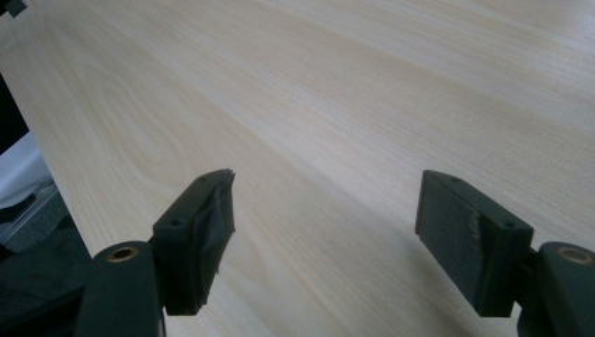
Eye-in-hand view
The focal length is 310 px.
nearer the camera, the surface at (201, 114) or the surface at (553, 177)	surface at (553, 177)
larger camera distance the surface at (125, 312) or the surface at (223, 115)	surface at (223, 115)
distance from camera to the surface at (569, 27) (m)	0.15
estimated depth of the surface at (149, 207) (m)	0.18
